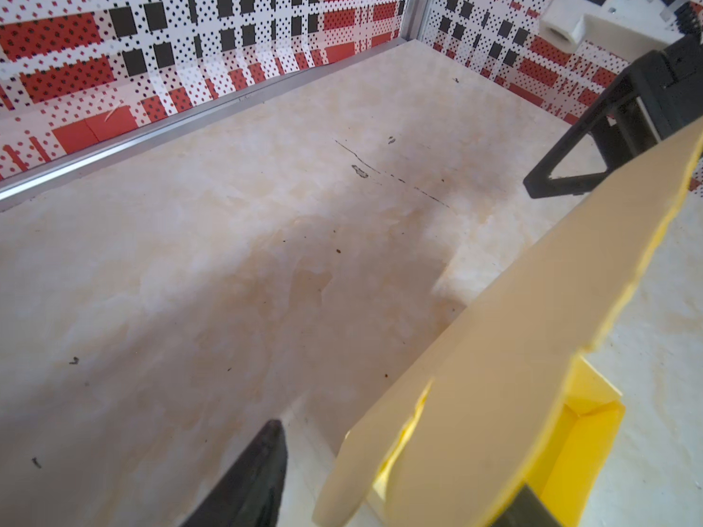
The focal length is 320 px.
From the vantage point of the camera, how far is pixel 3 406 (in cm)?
18.3

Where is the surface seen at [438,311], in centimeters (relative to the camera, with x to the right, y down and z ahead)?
(7.3, 3.7, 25.9)

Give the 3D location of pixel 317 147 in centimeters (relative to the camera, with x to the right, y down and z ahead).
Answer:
(-3.6, -11.9, 35.2)

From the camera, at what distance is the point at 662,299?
31.4 cm

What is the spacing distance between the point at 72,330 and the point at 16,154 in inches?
7.41

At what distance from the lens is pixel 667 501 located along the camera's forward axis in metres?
0.207

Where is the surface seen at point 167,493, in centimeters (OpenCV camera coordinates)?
(-9.3, 10.9, 17.2)

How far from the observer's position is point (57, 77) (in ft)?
0.933

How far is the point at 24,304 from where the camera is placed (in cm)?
21.3

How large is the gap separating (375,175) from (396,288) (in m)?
0.133

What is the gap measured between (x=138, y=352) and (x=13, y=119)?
0.755ft

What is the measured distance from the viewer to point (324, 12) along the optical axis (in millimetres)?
464

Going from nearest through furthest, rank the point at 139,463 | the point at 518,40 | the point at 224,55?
1. the point at 139,463
2. the point at 224,55
3. the point at 518,40

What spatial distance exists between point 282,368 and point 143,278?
0.116 meters

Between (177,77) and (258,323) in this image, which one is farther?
(177,77)

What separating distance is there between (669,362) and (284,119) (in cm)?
44.2

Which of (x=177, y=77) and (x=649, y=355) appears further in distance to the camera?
(x=177, y=77)

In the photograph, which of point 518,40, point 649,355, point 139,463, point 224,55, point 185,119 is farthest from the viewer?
point 518,40

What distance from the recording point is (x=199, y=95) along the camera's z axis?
1.265 feet

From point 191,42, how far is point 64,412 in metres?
0.347

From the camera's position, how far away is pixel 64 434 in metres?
0.180

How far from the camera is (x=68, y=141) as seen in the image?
0.313 meters

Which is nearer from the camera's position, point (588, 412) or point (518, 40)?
point (588, 412)
